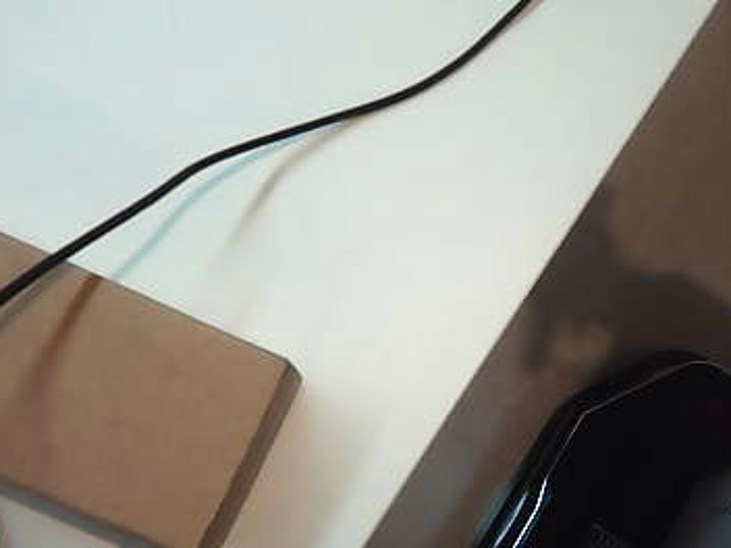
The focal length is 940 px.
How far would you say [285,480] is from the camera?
0.354 metres

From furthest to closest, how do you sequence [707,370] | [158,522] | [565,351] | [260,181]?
1. [565,351]
2. [707,370]
3. [260,181]
4. [158,522]

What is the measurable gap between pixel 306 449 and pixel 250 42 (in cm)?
16.5

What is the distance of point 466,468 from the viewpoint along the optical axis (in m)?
1.104

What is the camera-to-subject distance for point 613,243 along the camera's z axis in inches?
45.96

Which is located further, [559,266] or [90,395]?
[559,266]

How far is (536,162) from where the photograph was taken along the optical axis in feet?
1.262

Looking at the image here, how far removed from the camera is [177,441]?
11.53 inches

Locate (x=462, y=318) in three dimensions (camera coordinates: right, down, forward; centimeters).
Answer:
(3.8, 1.8, 37.0)

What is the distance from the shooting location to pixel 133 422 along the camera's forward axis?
29.3 centimetres

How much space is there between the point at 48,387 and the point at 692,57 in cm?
111.1

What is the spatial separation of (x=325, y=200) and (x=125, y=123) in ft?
0.270

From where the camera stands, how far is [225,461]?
292 millimetres

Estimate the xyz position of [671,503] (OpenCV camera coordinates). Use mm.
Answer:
(318, 239, 956)

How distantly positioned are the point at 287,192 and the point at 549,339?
814mm

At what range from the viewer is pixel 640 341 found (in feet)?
3.761

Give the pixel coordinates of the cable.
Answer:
(385, 104)

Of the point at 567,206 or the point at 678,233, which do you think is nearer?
the point at 567,206
